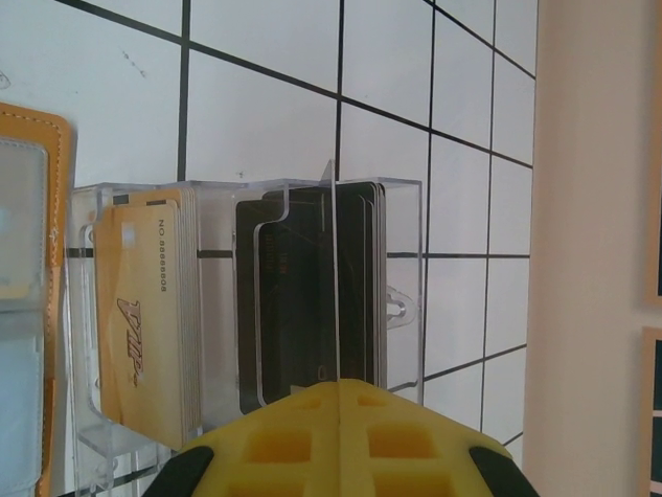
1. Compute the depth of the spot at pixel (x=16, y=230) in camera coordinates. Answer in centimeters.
About 14.6 cm.
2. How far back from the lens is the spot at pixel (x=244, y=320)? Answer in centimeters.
It's roughly 15.8 cm from the lens.
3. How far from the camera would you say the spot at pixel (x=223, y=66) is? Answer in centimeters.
Approximately 20.7 cm.
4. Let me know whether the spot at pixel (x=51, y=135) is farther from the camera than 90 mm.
Yes
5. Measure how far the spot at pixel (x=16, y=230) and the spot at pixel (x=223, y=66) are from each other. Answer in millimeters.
Around 120 mm.
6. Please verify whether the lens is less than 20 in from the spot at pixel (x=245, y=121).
Yes
